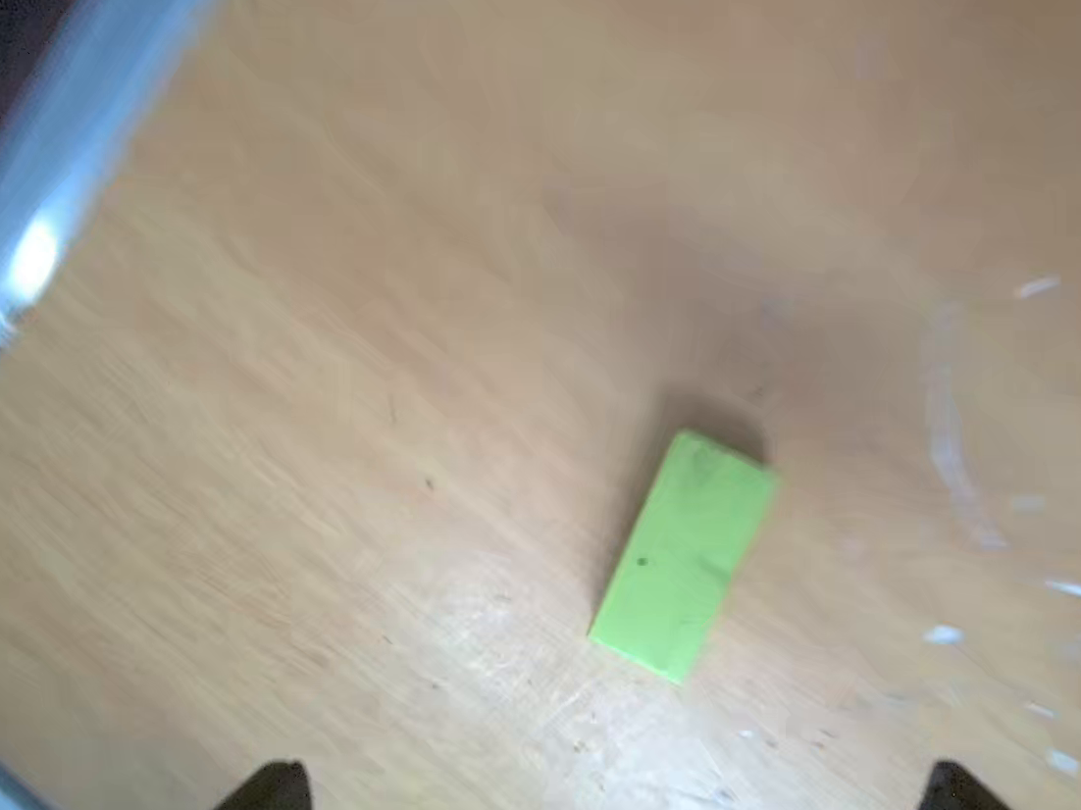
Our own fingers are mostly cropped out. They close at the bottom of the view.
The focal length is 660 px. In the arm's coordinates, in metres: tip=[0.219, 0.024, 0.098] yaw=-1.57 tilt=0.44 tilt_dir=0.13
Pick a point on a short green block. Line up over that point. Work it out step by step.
Short green block: at (686, 559)
Going straight down, the gripper lands at: (613, 612)
Offset right in the picture: about 0.019 m
Offset up in the picture: about 0.014 m
Picture right, in the arm's axes = (cos(yaw), sin(yaw)) = (cos(-1.57), sin(-1.57)) = (0.001, -1.000)
Picture up, in the arm's axes = (-sin(yaw), cos(yaw)) = (1.000, 0.001)
Move = offset right * picture right + offset up * picture up = 0.019 * (0.001, -1.000) + 0.014 * (1.000, 0.001) = (0.014, -0.019) m
Target = tip + move = (0.219, 0.024) + (0.014, -0.019) = (0.233, 0.005) m
Distance to move = sqrt(0.014^2 + (-0.019)^2) = 0.024 m
Lined up before the move (within 0.02 m)? 0.024 >= 0.02, so no
